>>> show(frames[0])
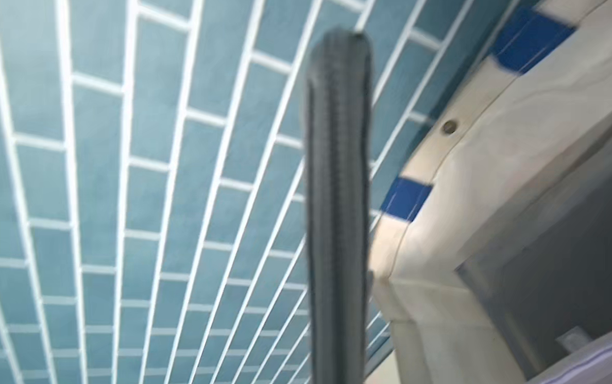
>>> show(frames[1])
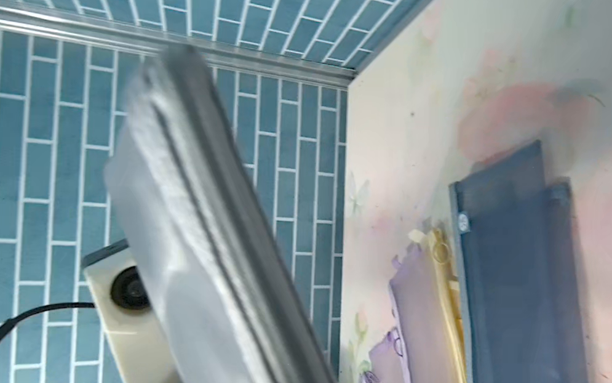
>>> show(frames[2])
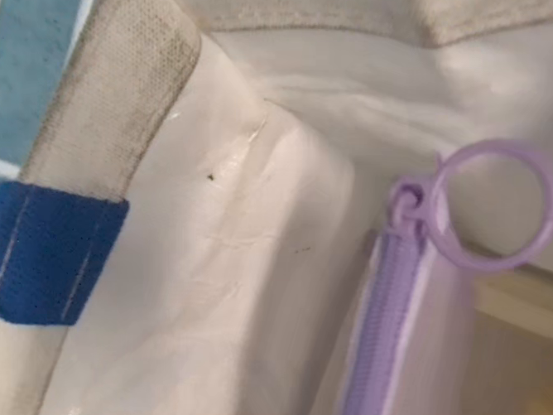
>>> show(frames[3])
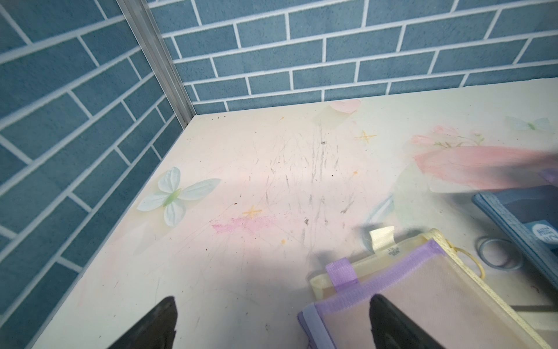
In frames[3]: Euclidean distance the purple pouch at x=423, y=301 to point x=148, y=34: 524 millimetres.
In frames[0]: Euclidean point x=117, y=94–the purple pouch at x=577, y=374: 358 millimetres.
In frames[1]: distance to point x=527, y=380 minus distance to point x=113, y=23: -449 millimetres.
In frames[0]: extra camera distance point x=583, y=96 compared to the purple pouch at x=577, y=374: 96 millimetres.
